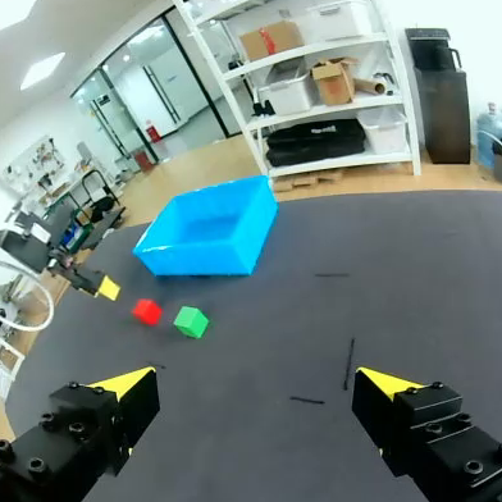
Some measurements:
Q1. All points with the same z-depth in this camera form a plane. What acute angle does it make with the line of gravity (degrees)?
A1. about 37°

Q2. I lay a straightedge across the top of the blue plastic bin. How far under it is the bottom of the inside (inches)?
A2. about 3 in

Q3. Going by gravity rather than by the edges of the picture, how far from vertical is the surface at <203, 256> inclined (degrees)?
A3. about 1°

